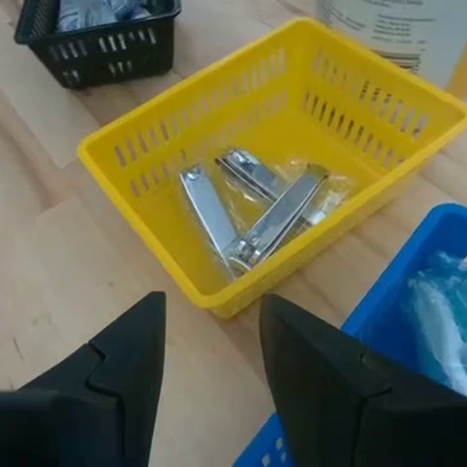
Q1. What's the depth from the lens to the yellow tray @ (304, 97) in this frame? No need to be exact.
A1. The image puts the yellow tray @ (304, 97) at a depth of 0.26 m.

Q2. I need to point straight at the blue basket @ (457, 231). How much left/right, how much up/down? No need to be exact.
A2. To aim the arm at the blue basket @ (457, 231), jog it 0.10 m to the right and 0.00 m up.

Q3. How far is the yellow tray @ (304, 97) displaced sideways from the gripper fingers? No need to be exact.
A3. The left-right offset of the yellow tray @ (304, 97) with respect to the end effector is 0.07 m to the right.

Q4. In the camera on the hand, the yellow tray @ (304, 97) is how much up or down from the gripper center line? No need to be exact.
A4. Measured in the wrist cam image, the yellow tray @ (304, 97)'s vertical distance from the end effector's aim line is 0.04 m up.

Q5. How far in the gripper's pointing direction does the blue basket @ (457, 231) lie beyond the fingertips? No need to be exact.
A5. The gripper's remaining advance to be level with the blue basket @ (457, 231) is 0.06 m.

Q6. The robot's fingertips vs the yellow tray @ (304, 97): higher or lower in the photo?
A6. In the photo, the robot's fingertips appear lower than the yellow tray @ (304, 97).

